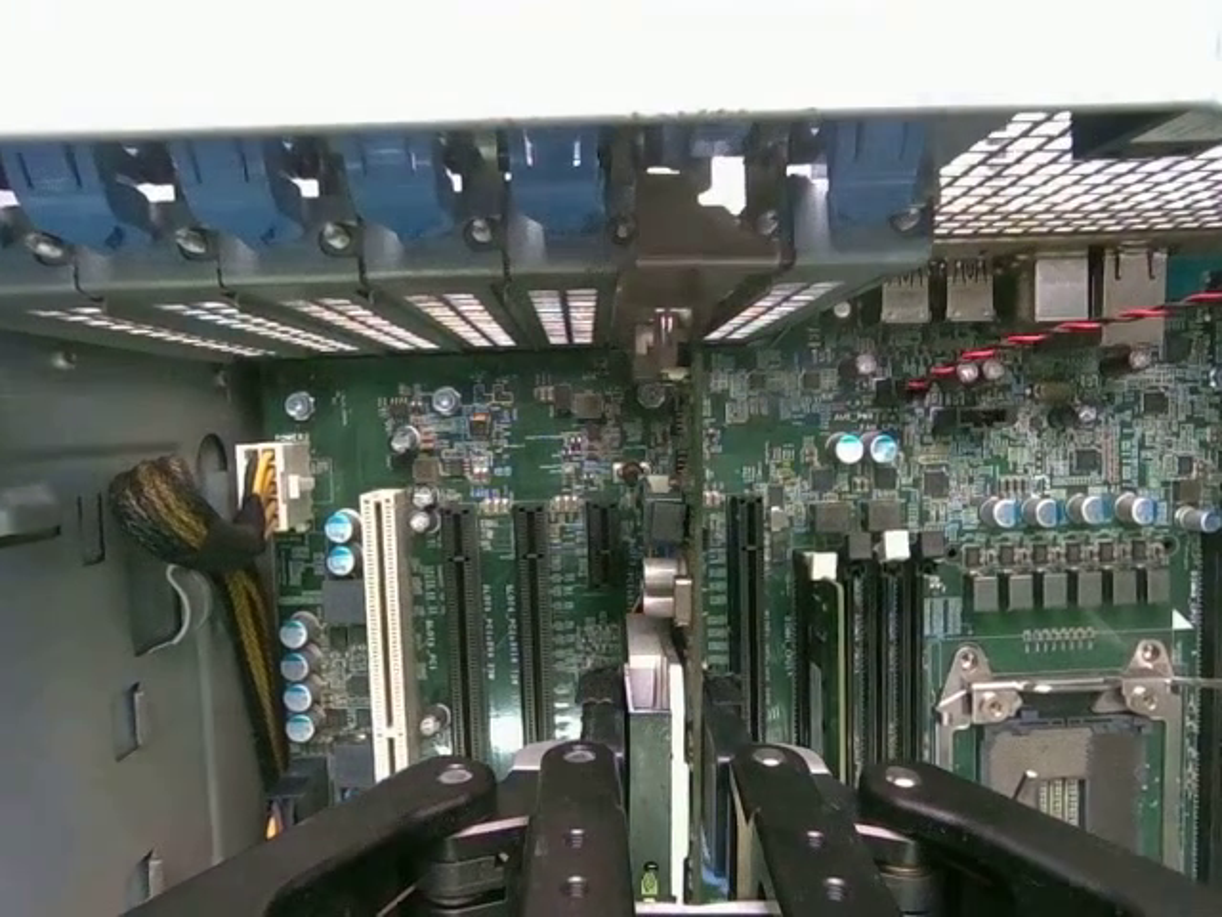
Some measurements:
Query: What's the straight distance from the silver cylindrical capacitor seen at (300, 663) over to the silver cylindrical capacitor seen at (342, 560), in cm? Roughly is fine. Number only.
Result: 3
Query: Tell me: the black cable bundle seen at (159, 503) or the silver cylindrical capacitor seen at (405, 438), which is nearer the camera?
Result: black cable bundle
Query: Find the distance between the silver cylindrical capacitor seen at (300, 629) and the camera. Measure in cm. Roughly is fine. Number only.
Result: 21
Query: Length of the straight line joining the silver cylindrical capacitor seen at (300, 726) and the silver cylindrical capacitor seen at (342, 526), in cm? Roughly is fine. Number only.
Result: 6
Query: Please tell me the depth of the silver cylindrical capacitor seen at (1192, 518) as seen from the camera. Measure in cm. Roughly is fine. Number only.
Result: 22
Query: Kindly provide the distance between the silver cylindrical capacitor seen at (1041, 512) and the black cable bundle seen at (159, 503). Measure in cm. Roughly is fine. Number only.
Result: 22
